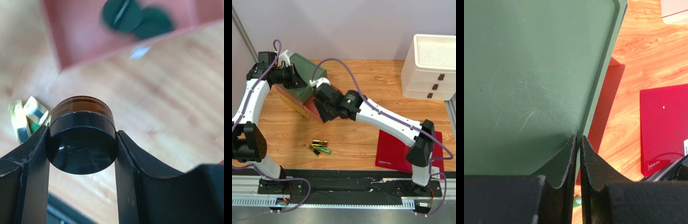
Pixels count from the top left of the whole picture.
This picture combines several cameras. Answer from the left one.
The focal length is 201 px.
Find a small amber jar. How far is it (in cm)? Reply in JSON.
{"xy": [81, 150], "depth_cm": 12.6}
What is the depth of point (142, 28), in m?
0.318
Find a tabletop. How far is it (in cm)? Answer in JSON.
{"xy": [188, 107], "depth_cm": 34.7}
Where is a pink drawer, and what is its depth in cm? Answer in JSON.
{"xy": [75, 44], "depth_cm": 33.8}
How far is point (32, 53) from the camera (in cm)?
34.3
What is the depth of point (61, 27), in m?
0.335
